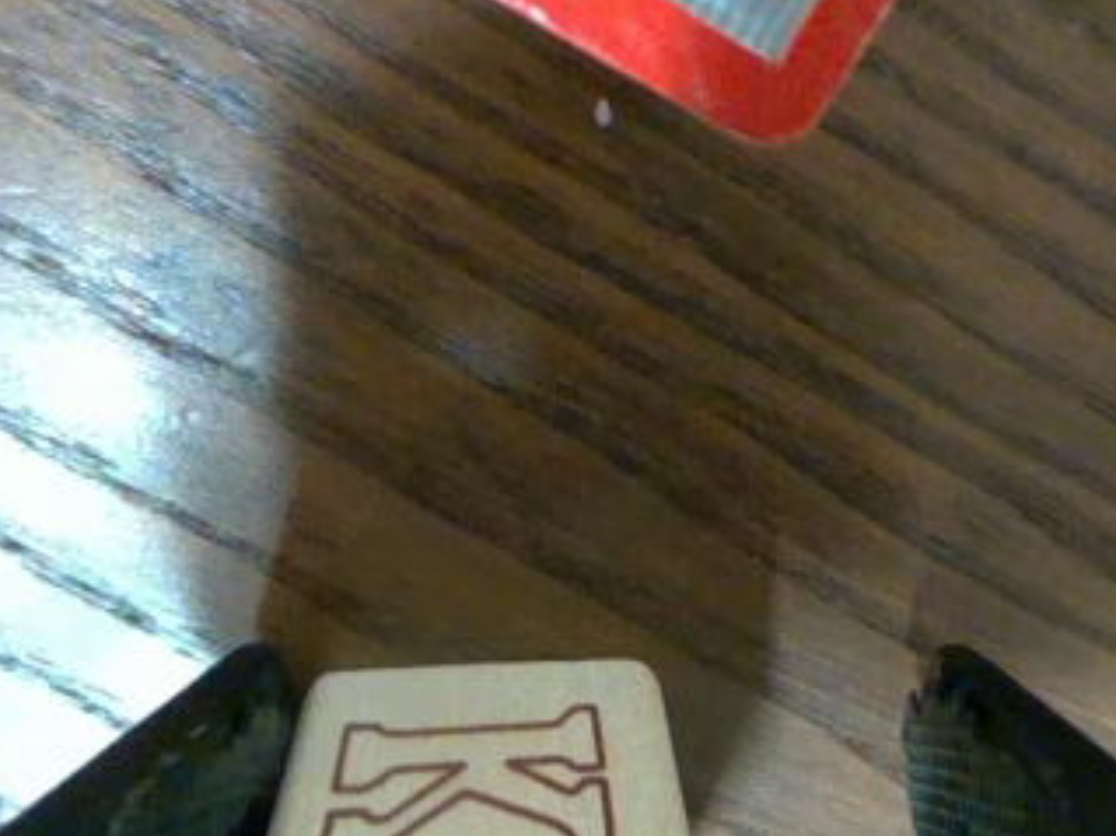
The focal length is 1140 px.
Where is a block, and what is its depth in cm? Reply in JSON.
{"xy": [484, 820], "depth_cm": 7.7}
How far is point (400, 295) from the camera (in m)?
0.09
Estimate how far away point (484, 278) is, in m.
0.09
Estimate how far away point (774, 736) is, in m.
0.10
